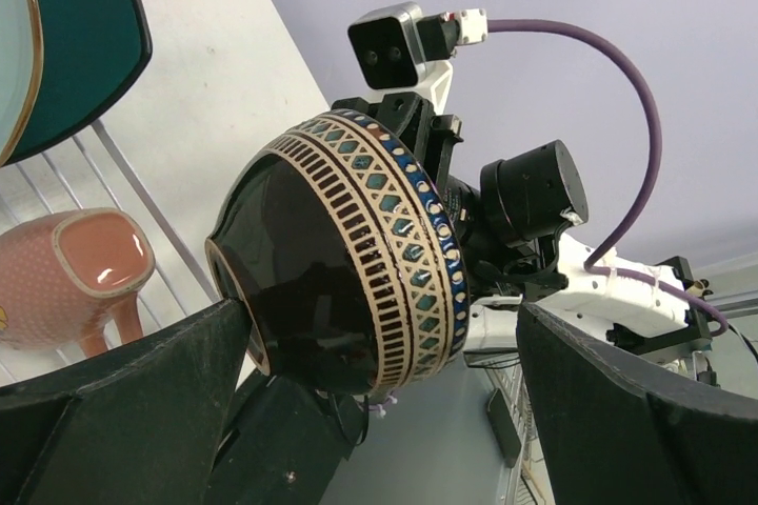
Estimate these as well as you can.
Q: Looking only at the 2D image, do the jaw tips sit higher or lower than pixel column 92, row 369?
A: higher
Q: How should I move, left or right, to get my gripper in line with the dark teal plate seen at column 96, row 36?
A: left
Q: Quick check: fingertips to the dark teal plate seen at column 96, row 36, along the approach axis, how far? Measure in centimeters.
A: 16.6
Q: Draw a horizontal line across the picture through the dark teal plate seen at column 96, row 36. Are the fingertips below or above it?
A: below
